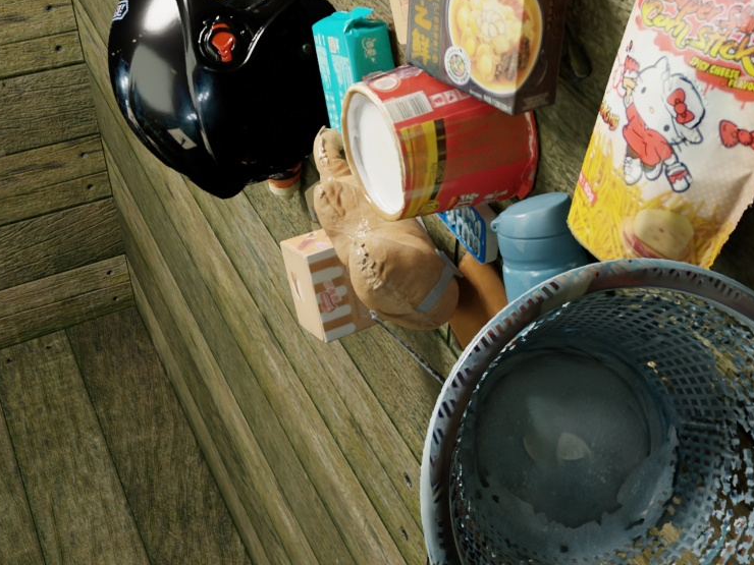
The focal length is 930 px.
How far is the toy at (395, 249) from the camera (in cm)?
84.3
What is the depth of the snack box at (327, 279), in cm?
94.5
